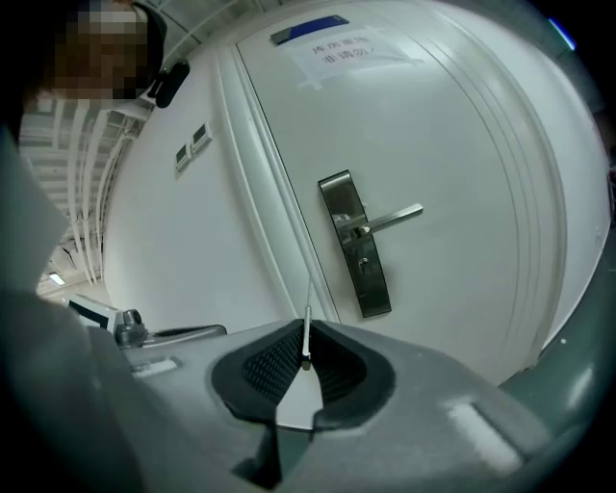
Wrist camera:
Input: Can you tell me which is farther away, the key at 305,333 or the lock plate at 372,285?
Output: lock plate
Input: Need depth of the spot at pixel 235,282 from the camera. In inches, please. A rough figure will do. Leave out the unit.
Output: 15
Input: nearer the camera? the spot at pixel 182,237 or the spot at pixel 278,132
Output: spot at pixel 278,132
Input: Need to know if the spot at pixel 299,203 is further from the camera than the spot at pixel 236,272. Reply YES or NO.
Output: NO
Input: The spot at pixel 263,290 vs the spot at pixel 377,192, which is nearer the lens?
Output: spot at pixel 377,192
